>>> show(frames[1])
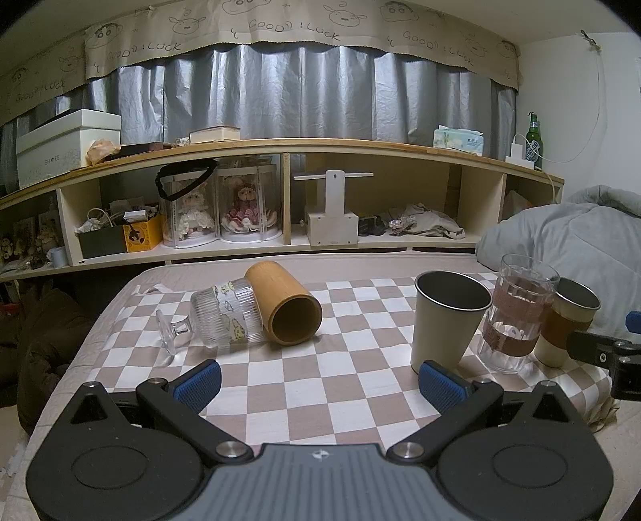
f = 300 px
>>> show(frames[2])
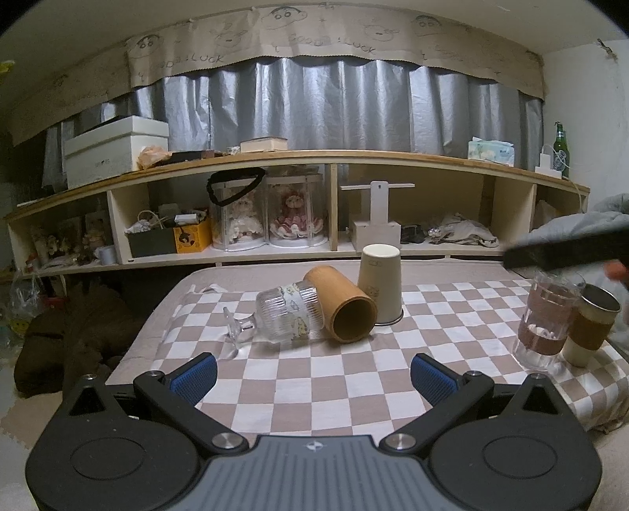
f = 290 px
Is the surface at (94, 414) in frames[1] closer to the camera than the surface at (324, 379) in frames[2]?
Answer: yes
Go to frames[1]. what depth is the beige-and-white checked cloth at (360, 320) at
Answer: roughly 41.8 cm
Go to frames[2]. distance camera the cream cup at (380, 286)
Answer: roughly 41.3 cm
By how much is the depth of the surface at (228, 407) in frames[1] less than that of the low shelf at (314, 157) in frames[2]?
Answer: 44.8 cm
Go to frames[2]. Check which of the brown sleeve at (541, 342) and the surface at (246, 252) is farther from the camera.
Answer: the surface at (246, 252)
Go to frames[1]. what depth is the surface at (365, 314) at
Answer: roughly 43.2 cm
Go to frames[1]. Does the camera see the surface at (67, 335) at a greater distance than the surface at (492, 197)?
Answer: no
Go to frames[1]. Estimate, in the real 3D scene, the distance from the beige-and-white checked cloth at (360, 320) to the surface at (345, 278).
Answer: roughly 21.9 cm
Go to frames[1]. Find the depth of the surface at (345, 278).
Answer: roughly 62.5 cm
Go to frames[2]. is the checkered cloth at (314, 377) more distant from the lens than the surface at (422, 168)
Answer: no
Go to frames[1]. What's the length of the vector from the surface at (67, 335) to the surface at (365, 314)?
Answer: roughly 61.2 cm
